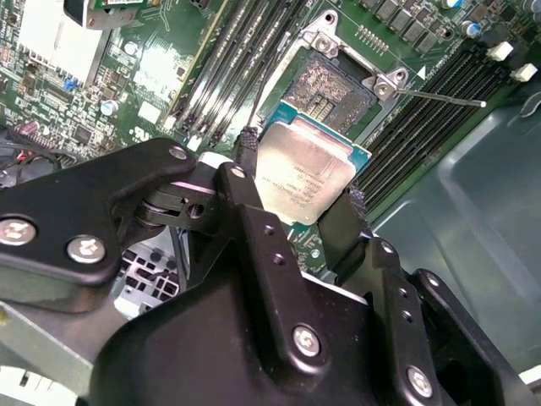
Input: Which is closer to the camera if you compare point <392, 211> and the cpu at pixel <314, 161>?
Output: The cpu at pixel <314, 161>.
Input: distance camera point <145, 93>
Output: Approximately 8.9 in.
Input: Depth to point <259, 155>, please.
Output: Approximately 5.5 in.
Input: If you measured straight from the cpu at pixel <314, 161> to point <263, 88> with a ruler, what would you get?
Output: Approximately 3.8 in.
Input: What's the z-distance of point <142, 85> from the camera?
Output: Approximately 8.8 in.
